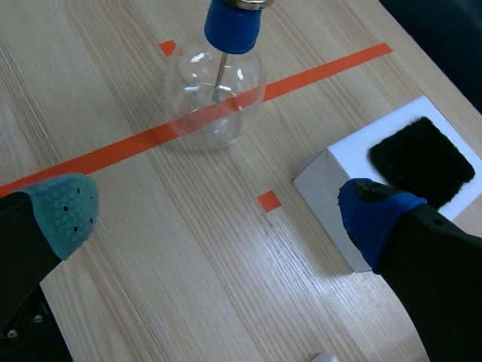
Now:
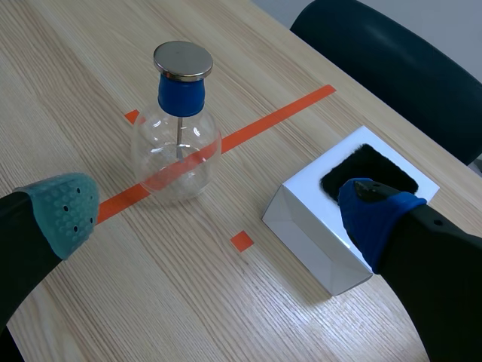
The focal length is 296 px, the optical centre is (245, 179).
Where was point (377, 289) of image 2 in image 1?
hidden
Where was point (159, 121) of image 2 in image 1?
[201, 54]
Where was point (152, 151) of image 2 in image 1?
[186, 89]
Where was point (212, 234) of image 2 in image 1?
[239, 189]
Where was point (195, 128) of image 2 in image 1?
[239, 69]
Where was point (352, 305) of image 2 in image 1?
[372, 284]
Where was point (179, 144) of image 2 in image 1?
[218, 85]
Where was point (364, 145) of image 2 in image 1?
[423, 117]
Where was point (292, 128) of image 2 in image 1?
[338, 87]
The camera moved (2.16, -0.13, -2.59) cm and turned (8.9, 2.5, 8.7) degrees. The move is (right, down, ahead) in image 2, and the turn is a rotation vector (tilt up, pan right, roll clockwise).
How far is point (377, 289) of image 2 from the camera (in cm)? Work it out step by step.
Same point in image 1: hidden, so can't triangulate
Depth by eye ≈ 33.0 cm
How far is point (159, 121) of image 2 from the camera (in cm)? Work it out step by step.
Same point in image 1: (201, 54)
Lens distortion: small
Without the rotation = (201, 54) rotated by (-8.9, -2.5, -8.7) degrees = (176, 113)
Disparity in x = 176 - 159 = 17 px
Pixels from centre = 176 - 245 = -69 px
Depth = (focal length × move right - pixels from centre × move ahead) / disparity = (296 × 2.16 - (-69) × (-2.59)) / 17 = (639.36 - 178.71) / 17 = 460.65 / 17 = 27.1 cm
